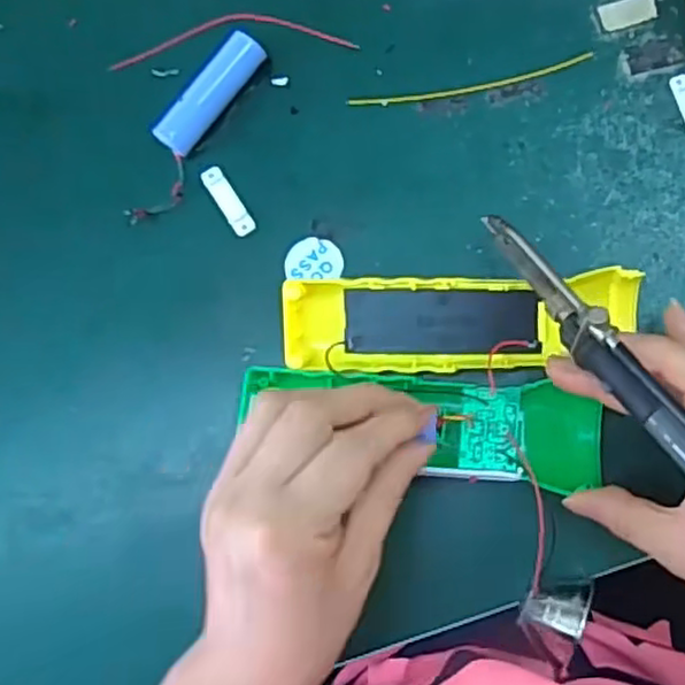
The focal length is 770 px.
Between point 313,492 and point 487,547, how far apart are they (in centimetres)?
13.7

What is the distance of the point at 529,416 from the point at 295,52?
22.0 cm

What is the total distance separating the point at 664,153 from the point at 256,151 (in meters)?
0.206

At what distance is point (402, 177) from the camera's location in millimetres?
382

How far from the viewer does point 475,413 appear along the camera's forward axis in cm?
33.7

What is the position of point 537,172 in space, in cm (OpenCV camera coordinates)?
(10.0, -8.7, 37.0)

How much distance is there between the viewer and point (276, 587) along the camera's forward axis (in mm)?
271

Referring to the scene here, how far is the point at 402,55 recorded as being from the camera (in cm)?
38.9

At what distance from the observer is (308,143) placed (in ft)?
1.288

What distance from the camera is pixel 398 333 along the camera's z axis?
365 mm

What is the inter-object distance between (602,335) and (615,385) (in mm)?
22

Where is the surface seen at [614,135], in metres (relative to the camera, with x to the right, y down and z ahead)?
(0.140, -0.107, 0.366)

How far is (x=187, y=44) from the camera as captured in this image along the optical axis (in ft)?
1.345

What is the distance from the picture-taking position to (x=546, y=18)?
0.378 metres

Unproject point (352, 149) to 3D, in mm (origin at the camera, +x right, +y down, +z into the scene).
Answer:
(9, -98, 387)

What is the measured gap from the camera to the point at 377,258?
377mm
